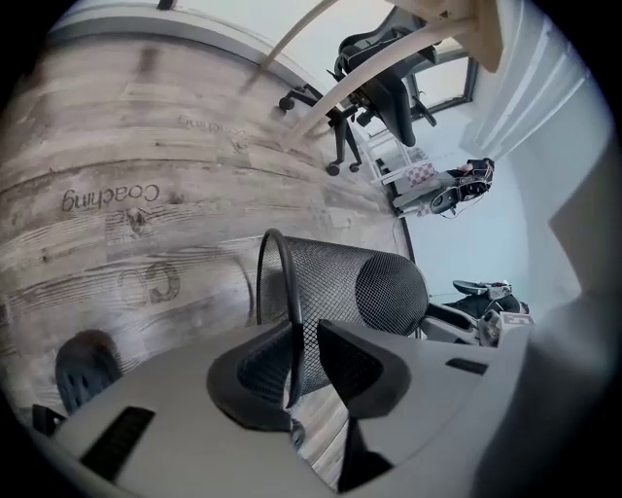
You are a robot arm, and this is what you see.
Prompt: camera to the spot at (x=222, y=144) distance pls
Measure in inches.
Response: 11.8 in

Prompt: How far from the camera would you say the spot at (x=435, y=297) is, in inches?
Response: 88.6 in

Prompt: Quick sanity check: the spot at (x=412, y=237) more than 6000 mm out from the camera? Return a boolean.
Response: false

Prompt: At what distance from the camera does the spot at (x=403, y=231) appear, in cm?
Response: 257.4 cm

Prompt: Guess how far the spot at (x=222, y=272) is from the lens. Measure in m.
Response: 0.268 m

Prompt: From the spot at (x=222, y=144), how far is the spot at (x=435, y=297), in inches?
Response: 140.2 in

